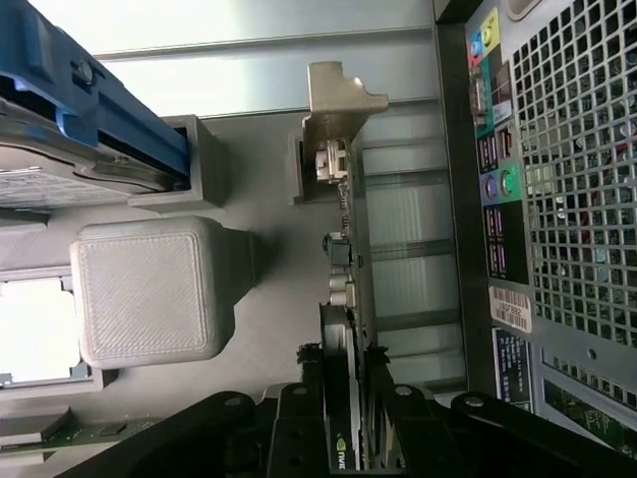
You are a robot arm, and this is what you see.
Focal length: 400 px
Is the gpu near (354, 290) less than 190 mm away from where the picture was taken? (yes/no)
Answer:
Yes
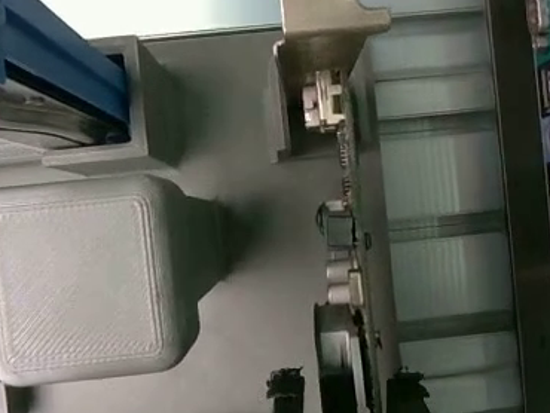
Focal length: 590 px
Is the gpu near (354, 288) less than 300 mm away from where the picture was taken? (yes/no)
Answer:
Yes
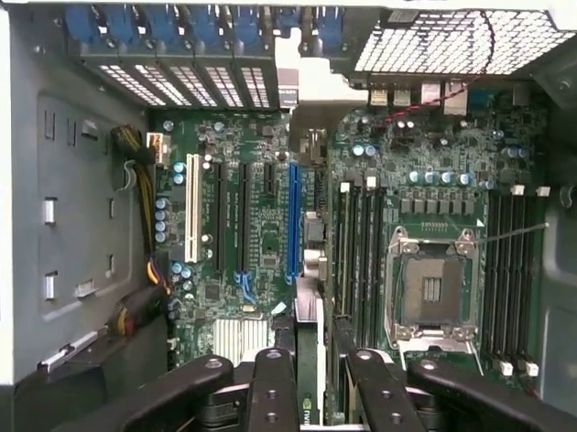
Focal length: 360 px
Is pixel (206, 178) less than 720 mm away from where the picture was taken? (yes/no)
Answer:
Yes
